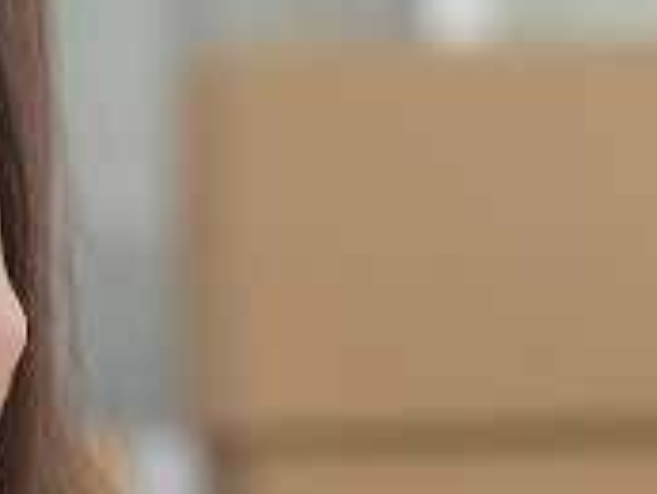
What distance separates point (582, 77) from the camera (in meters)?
2.12

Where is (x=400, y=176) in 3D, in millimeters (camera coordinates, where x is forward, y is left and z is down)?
(2116, -47, -47)

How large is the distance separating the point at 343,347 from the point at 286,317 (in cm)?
4

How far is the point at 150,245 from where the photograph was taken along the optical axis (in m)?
2.92

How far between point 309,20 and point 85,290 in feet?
6.48

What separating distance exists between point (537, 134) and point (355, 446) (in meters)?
0.25

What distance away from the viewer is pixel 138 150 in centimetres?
291

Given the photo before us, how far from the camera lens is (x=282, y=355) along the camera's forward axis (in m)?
2.13

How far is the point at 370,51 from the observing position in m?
2.12

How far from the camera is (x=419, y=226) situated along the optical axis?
6.94ft

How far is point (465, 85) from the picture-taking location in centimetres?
212

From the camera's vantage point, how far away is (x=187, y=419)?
2405mm

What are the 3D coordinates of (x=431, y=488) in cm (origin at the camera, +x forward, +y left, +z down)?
(215, -7, 17)

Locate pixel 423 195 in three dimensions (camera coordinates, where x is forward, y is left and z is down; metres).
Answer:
(2.11, -0.06, -0.03)

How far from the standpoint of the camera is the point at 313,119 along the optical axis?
212 cm
